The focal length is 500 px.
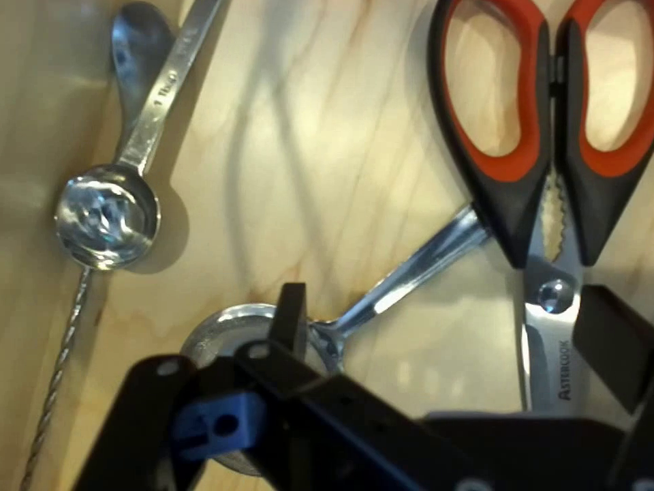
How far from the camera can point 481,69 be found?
0.20 m

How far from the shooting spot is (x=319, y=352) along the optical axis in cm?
21.5

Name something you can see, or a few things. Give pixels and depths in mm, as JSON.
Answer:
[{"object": "small strainer", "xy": [411, 272], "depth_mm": 209}, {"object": "scissors", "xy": [555, 299], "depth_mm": 198}]

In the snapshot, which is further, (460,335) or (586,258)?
(460,335)

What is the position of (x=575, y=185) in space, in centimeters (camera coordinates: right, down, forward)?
(9.2, -2.2, 18.2)

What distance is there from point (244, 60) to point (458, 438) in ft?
0.59

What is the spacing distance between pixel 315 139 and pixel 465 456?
0.531 feet

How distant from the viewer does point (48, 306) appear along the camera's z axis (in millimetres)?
231

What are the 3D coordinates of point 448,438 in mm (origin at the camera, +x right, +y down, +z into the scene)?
(22, 34, 88)

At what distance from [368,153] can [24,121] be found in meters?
0.13

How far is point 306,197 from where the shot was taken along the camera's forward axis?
21.7 cm

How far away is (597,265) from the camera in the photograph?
0.663 feet

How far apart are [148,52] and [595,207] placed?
0.617 ft

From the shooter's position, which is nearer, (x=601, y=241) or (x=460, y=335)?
(x=601, y=241)

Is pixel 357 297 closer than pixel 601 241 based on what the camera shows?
No

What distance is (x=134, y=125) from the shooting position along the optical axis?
21.3 cm

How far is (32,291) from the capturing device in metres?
0.22

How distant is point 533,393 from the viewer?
0.21 meters
